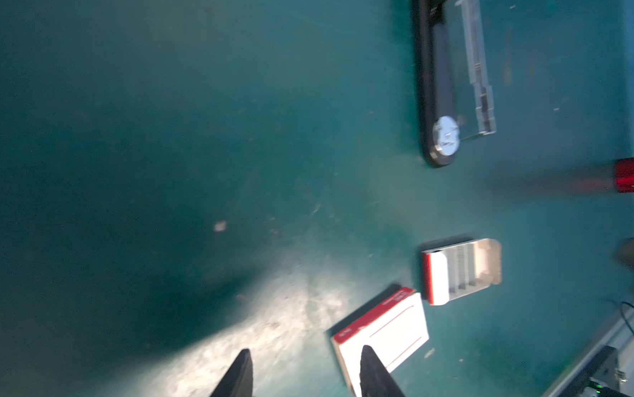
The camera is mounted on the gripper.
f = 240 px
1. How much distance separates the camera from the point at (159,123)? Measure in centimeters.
11 centimeters
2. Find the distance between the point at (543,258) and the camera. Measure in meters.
0.28 meters
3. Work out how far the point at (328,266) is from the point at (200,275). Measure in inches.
3 inches
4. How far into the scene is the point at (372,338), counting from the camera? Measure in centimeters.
15 centimeters
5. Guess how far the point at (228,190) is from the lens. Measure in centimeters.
13 centimeters
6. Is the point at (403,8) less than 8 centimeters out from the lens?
no
